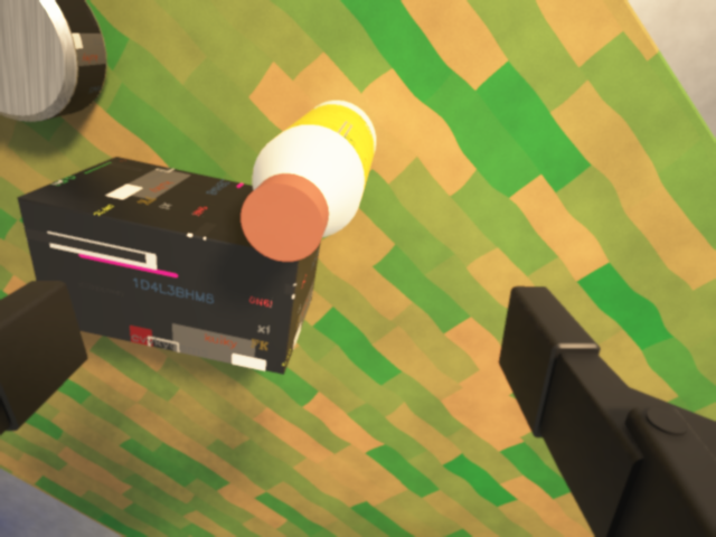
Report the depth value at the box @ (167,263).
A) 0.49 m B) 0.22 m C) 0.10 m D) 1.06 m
B
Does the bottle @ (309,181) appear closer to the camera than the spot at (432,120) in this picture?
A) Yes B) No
A
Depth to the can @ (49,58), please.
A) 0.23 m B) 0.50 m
A
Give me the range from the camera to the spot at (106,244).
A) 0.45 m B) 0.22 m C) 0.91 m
B
